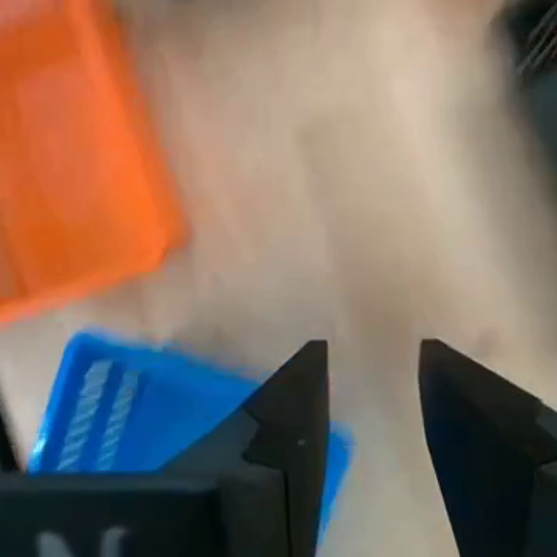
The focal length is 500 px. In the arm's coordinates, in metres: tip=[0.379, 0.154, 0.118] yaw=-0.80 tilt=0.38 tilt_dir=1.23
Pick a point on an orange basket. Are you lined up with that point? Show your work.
Orange basket: at (20, 209)
Spot straight below the gripper: (406, 316)
Gap right in the picture ≈ -0.192 m
Gap up in the picture ≈ 0.051 m
Picture right, in the arm's axes = (cos(yaw), sin(yaw)) = (cos(-0.80), sin(-0.80)) = (0.697, -0.717)
Picture up, in the arm's axes = (-sin(yaw), cos(yaw)) = (0.717, 0.697)
Move = gap right × picture right + gap up × picture up = -0.192 × (0.697, -0.717) + 0.051 × (0.717, 0.697) = (-0.097, 0.173) m
New position = tip + move = (0.379, 0.154) + (-0.097, 0.173) = (0.282, 0.327) m
Distance to move = √((-0.097)² + 0.173²) = 0.198 m
Lined up (within 0.02 m)? 0.198 ≥ 0.02, so no
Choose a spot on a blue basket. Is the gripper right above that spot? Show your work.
Blue basket: at (141, 399)
Spot straight below the gripper: (406, 316)
Gap right in the picture ≈ -0.129 m
Gap up in the picture ≈ -0.044 m
Picture right, in the arm's axes = (cos(yaw), sin(yaw)) = (cos(-0.80), sin(-0.80)) = (0.697, -0.717)
Picture up, in the arm's axes = (-sin(yaw), cos(yaw)) = (0.717, 0.697)
Move = gap right × picture right + gap up × picture up = -0.129 × (0.697, -0.717) + (-0.044) × (0.717, 0.697) = (-0.121, 0.062) m
New position = tip + move = (0.379, 0.154) + (-0.121, 0.062) = (0.258, 0.216) m
Distance to move = √((-0.121)² + 0.062²) = 0.136 m
Lined up (within 0.02 m)? 0.136 ≥ 0.02, so no
